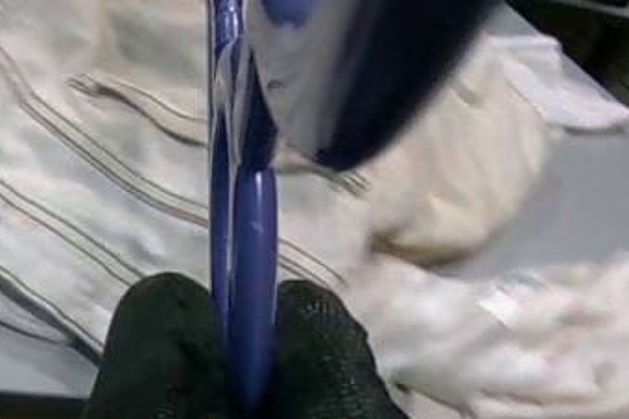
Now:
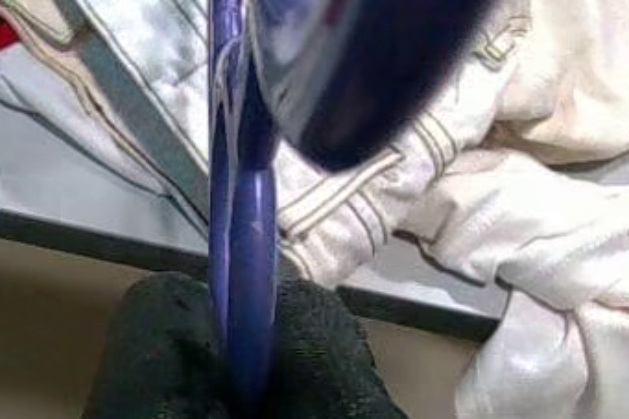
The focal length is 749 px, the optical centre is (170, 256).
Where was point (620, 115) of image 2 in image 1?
[472, 211]
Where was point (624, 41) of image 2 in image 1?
[463, 142]
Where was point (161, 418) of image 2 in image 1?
on the gripper
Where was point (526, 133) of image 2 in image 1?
[398, 240]
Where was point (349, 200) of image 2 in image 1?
hidden
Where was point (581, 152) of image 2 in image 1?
[446, 249]
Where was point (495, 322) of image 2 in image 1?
out of view
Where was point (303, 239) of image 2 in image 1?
hidden
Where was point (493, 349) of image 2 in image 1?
out of view
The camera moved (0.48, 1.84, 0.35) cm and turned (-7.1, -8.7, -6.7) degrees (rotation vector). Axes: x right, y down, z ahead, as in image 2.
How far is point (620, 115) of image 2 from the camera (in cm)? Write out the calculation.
Same point in image 1: (472, 211)
Lens distortion: small
With the camera's turn undone = (472, 211) rotated by (7.1, 8.7, 6.7) degrees = (628, 156)
Disparity in y = 156 - 115 = 41 px
Pixels from centre = 156 - 256 = -100 px
Depth = (focal length * move down - pixels from centre * move ahead) / disparity = (749 * 1.84 - (-100) * 0.35) / 41 = (1378.16 - (-35)) / 41 = 1413.16 / 41 = 34.5 cm
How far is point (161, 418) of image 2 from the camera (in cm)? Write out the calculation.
Same point in image 1: it moves with the camera, so can't triangulate
Depth by eye: about 6.2 cm
